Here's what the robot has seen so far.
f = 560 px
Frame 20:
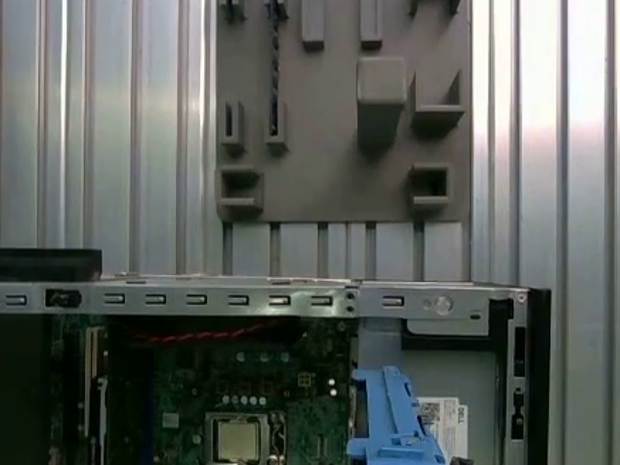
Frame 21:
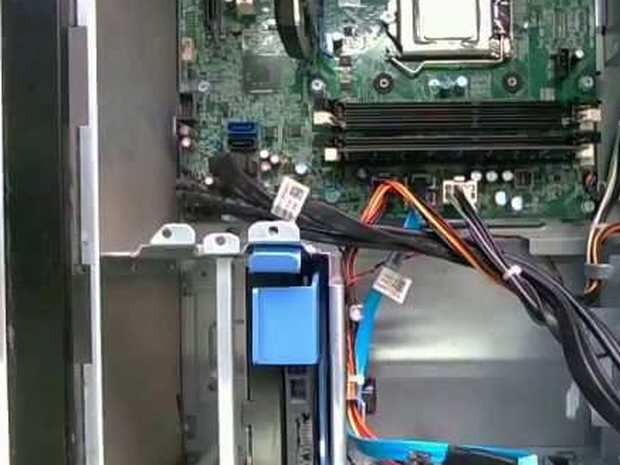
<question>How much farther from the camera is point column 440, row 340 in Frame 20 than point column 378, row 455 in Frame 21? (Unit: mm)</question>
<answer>71 mm</answer>
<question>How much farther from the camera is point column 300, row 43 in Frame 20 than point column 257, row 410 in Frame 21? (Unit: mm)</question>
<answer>277 mm</answer>
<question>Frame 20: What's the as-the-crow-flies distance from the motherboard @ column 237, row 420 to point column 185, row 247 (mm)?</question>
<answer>Approximately 148 mm</answer>
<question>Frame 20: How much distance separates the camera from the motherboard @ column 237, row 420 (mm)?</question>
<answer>Approximately 446 mm</answer>
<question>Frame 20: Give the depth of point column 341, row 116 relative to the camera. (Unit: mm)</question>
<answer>Approximately 465 mm</answer>
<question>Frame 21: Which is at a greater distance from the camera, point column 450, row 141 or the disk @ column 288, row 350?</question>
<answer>Point column 450, row 141</answer>
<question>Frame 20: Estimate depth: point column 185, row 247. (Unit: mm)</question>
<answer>Approximately 478 mm</answer>
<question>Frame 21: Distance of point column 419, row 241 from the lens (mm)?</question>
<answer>Approximately 273 mm</answer>
